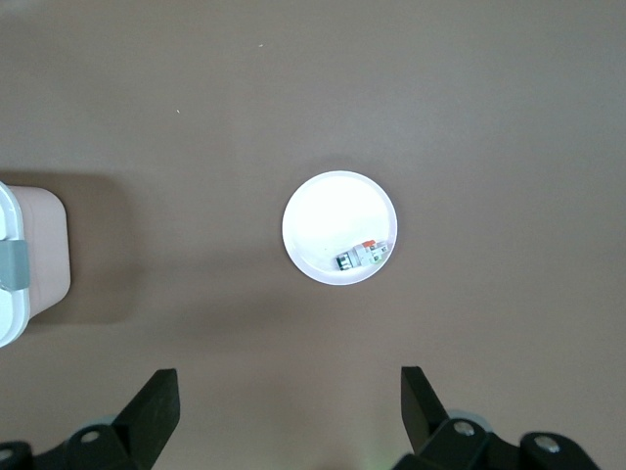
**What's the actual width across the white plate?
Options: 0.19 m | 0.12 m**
0.19 m

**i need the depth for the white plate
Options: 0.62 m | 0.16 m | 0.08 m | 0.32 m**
0.62 m

